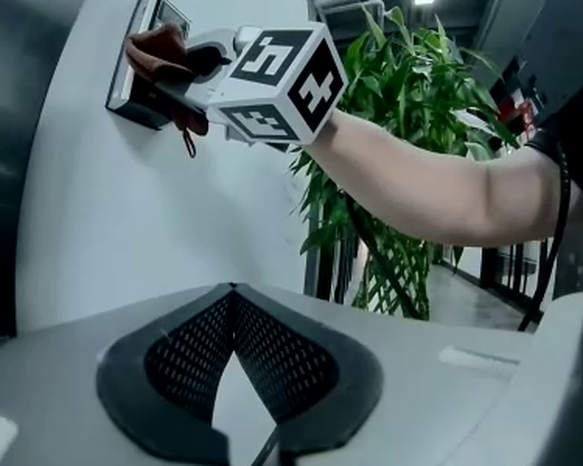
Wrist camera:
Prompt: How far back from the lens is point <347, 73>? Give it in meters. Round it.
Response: 0.60

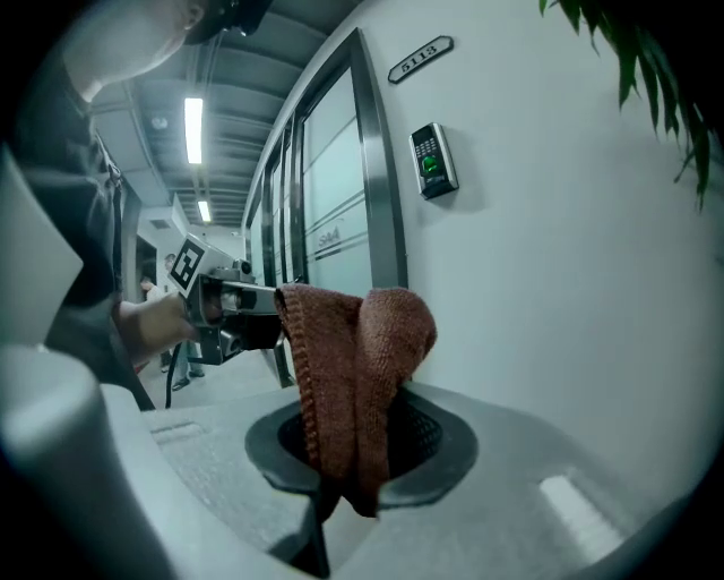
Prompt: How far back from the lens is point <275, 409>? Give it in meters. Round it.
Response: 0.06

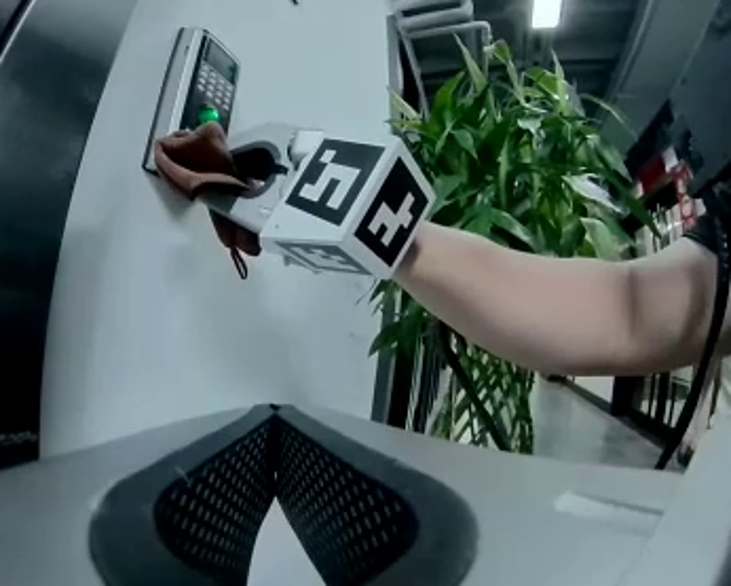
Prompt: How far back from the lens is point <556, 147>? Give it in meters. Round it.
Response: 0.66

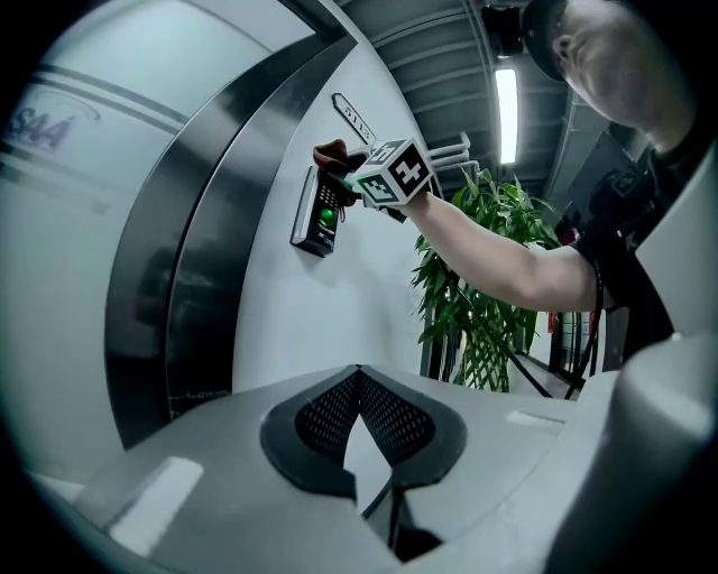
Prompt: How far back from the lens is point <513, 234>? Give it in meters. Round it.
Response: 0.50

